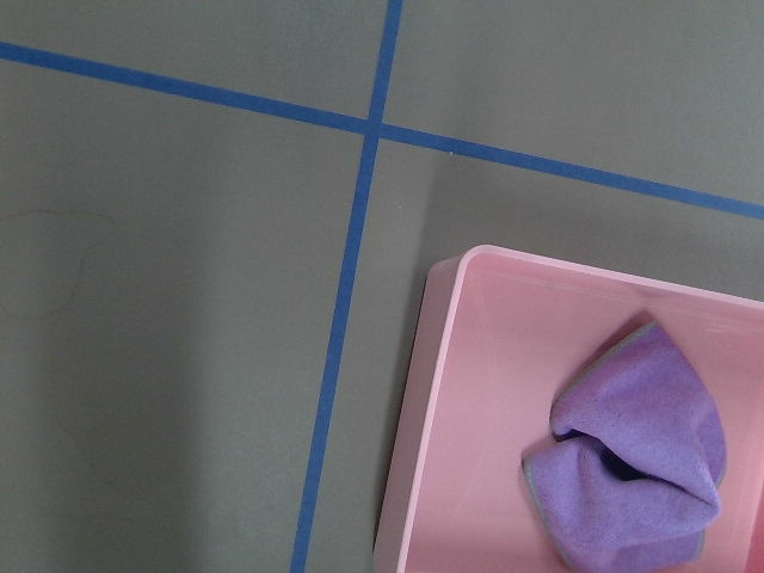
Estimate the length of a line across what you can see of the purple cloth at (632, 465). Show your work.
Physical span ≈ 15.5 cm
Edge pixels: (544, 524), (716, 409)
Span in pixels = √((716 − 544)² + (524 − 409)²) = 207 px
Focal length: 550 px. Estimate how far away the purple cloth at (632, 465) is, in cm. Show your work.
Distance = focal length × physical span ÷ span in pixels = 550 × 15.5 ÷ 207 = 41.2 cm
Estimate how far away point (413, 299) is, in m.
0.388
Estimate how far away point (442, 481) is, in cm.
39.6
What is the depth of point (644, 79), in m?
0.407
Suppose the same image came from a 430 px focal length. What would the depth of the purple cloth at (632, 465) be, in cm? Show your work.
Distance = focal length × physical span ÷ span in pixels = 430 × 15.5 ÷ 207 = 32.2 cm
